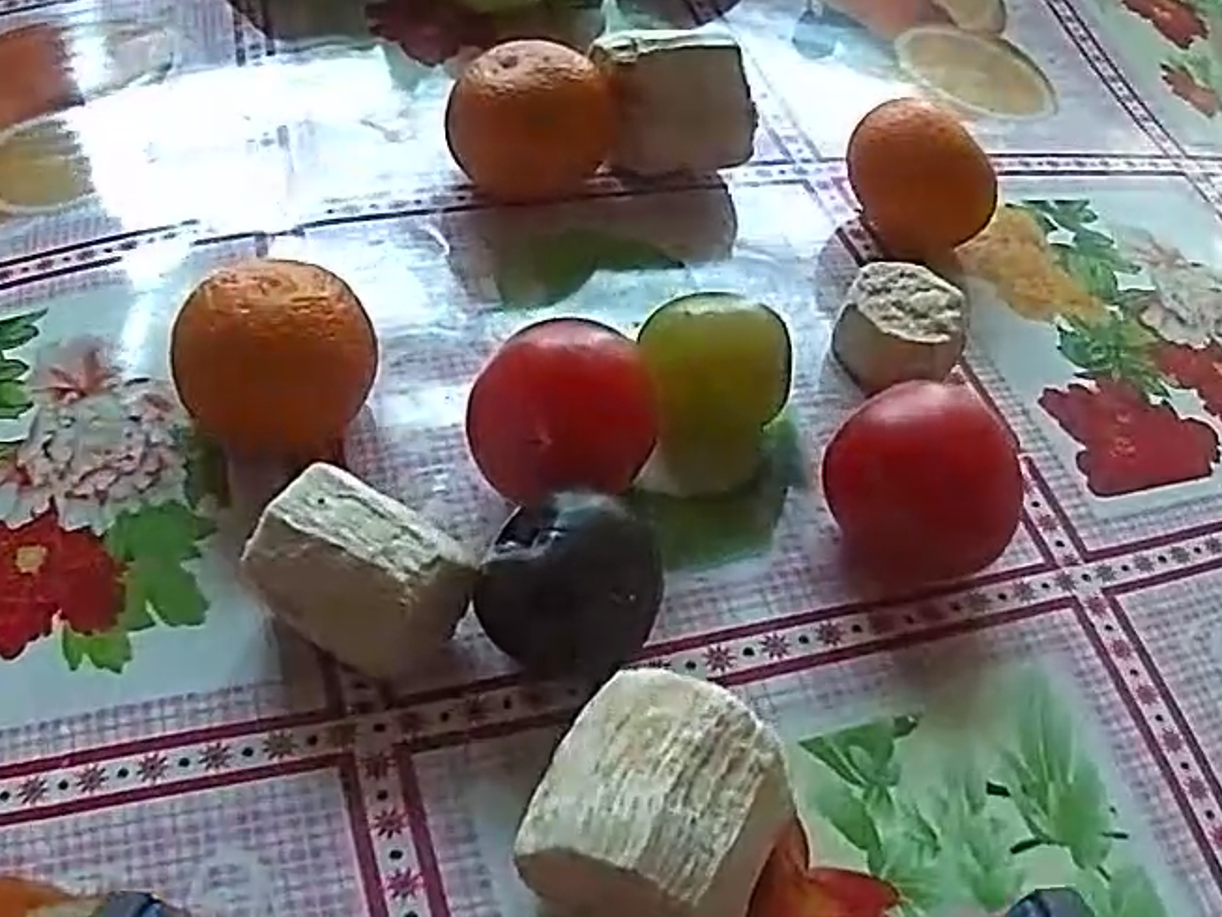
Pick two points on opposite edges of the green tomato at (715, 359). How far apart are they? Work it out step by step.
Actual size ~ 2.5 cm
Edges: (708, 293), (724, 438)
Size in the image = sqrt((724 - 708)**2 + (438 - 293)**2) = 146 px
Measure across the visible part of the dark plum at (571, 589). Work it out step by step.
Actual size ~ 2.8 cm
Edges: (499, 652), (648, 523)
Size in the image = sqrt((648 - 499)**2 + (652 - 523)**2) = 197 px
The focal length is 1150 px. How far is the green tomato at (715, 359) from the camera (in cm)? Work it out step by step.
Depth = focal length * actual size / size in the image = 1150 * 2.5 / 146 = 19.7 cm
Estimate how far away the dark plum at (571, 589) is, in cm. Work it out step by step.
Depth = focal length * actual size / size in the image = 1150 * 2.8 / 197 = 16.3 cm
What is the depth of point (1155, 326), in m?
0.237
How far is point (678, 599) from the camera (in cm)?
18.2
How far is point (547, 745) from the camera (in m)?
0.166
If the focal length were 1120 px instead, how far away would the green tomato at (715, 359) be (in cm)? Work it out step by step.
Depth = focal length * actual size / size in the image = 1120 * 2.5 / 146 = 19.2 cm
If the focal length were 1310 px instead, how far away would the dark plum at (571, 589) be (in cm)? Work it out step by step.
Depth = focal length * actual size / size in the image = 1310 * 2.8 / 197 = 18.6 cm
